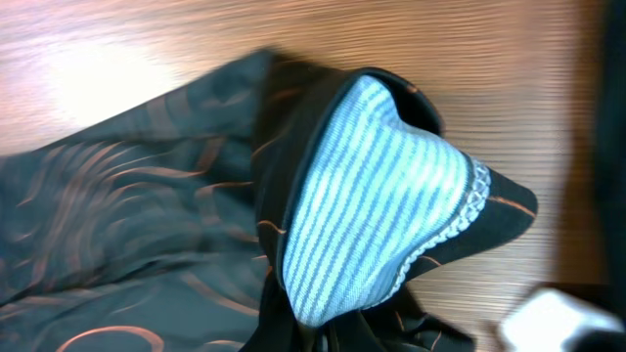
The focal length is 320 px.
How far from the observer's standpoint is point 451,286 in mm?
195

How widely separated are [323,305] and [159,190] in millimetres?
178

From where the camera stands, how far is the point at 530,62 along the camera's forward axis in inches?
6.56

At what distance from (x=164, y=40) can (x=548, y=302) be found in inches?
10.83

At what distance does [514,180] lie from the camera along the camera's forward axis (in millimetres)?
179

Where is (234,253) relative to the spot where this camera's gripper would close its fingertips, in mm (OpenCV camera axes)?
(-50, 18, 117)

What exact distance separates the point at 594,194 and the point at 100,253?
1.040 feet

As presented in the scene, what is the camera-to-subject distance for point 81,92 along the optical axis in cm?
20.3

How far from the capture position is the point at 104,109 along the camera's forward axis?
0.203 m

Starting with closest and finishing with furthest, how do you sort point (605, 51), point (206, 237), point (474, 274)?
point (605, 51) < point (474, 274) < point (206, 237)

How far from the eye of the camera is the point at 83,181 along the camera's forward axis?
22.0cm

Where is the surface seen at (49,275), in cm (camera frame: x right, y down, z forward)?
(-19.8, 7.6, 23.8)

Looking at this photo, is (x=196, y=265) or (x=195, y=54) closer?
(x=195, y=54)

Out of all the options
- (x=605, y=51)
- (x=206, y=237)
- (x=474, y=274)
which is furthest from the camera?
(x=206, y=237)

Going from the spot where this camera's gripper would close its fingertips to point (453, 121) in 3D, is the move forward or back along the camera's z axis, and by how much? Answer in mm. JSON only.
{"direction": "forward", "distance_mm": 83}

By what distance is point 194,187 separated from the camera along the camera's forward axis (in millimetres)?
210

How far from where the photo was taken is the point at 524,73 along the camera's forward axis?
6.62 inches

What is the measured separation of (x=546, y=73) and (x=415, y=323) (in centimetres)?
16.3

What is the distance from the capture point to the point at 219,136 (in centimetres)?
20.2

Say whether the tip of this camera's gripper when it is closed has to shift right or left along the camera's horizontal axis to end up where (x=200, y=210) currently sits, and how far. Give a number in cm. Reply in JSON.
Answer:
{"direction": "left", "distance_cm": 7.4}

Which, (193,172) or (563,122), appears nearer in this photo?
(563,122)

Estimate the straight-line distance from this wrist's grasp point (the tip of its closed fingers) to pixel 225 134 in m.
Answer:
0.133

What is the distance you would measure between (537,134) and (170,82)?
0.703ft

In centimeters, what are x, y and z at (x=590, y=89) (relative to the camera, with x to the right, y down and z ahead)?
(14.7, -4.5, 16.5)

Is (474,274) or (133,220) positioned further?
(133,220)

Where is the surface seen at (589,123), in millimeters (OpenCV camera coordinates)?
(149, -27, 168)

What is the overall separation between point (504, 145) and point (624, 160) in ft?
0.166
